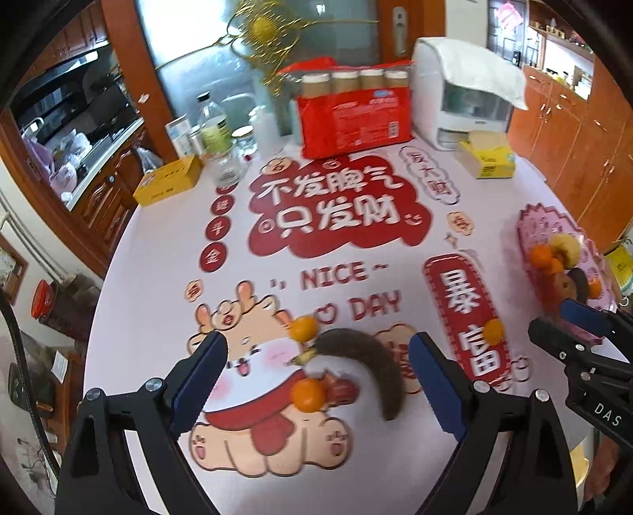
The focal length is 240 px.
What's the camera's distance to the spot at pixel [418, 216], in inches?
15.4

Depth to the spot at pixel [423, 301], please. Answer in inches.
12.1

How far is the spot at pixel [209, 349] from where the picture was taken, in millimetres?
95

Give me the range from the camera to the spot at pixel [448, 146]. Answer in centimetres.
49.6

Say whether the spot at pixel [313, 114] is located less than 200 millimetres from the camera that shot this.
no

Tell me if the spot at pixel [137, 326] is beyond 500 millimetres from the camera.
no

